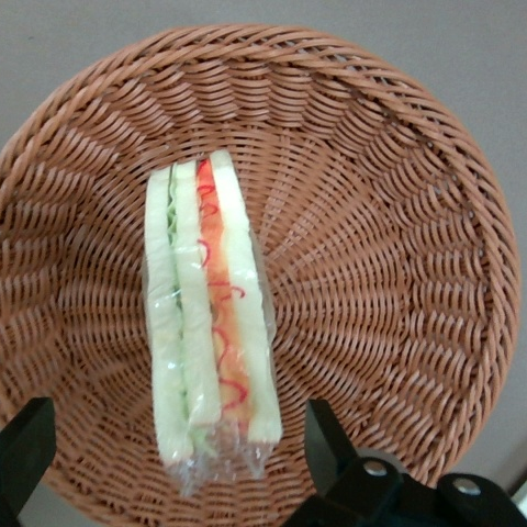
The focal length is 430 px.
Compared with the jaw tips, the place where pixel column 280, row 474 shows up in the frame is lower.
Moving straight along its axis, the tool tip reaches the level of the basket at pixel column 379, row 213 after 10 centimeters.
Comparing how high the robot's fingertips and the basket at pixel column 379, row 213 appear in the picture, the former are lower.
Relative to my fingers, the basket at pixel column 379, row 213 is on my right.
